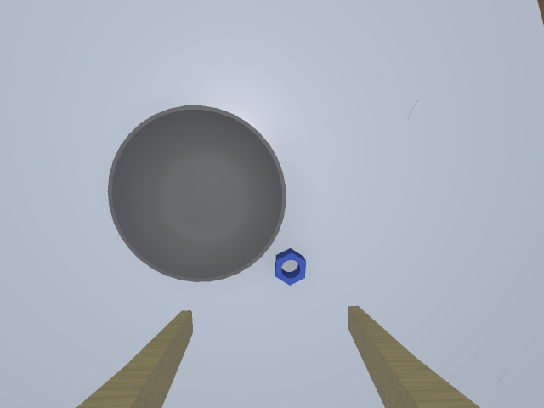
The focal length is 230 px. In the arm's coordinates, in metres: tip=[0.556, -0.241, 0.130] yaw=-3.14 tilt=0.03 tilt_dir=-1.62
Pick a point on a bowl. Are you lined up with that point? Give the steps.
Bowl: at (196, 193)
Spot straight below the gripper: (269, 259)
Gap right in the picture ~ -0.062 m
Gap up in the picture ~ 0.062 m
Picture right, in the arm's axes = (cos(yaw), sin(yaw)) = (cos(-3.14), sin(-3.14)) = (-1.000, -0.002)
Picture up, in the arm's axes = (-sin(yaw), cos(yaw)) = (0.002, -1.000)
Move = gap right * picture right + gap up * picture up = -0.062 * (-1.000, -0.002) + 0.062 * (0.002, -1.000) = (0.062, -0.062) m
Target = tip + move = (0.556, -0.241) + (0.062, -0.062) = (0.618, -0.303) m
Distance to move = sqrt(0.062**2 + (-0.062)**2) = 0.088 m
Lined up (within 0.02 m)? 0.088 >= 0.02, so no
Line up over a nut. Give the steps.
Nut: at (291, 274)
Spot straight below the gripper: (269, 259)
Gap right in the picture ~ 0.020 m
Gap up in the picture ~ -0.013 m
Picture right, in the arm's axes = (cos(yaw), sin(yaw)) = (cos(-3.14), sin(-3.14)) = (-1.000, -0.002)
Picture up, in the arm's axes = (-sin(yaw), cos(yaw)) = (0.002, -1.000)
Move = gap right * picture right + gap up * picture up = 0.020 * (-1.000, -0.002) + (-0.013) * (0.002, -1.000) = (-0.020, 0.013) m
Target = tip + move = (0.556, -0.241) + (-0.020, 0.013) = (0.536, -0.228) m
Distance to move = sqrt((-0.020)**2 + 0.013**2) = 0.024 m
Lined up before moving (within 0.02 m)? 0.024 >= 0.02, so no
